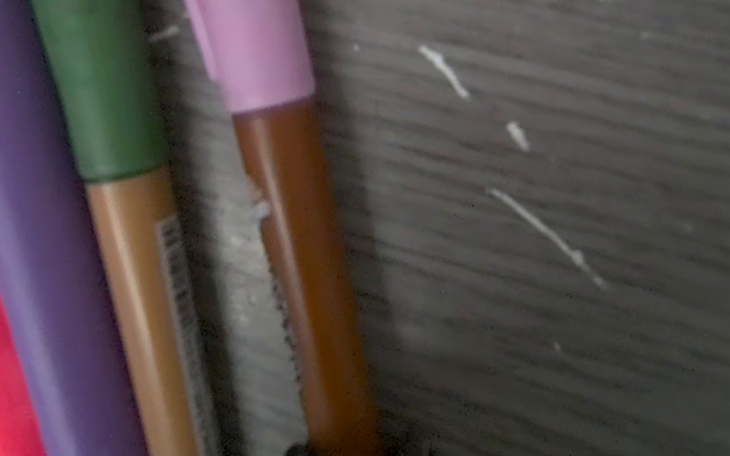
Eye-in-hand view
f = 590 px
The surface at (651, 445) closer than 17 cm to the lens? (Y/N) Y
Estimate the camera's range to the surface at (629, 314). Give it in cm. 8.8 cm
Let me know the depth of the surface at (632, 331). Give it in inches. 3.5 in
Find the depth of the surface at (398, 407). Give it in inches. 3.9 in
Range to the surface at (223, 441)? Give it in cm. 10.9 cm
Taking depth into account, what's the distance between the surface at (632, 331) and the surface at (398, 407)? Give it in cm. 3.8 cm
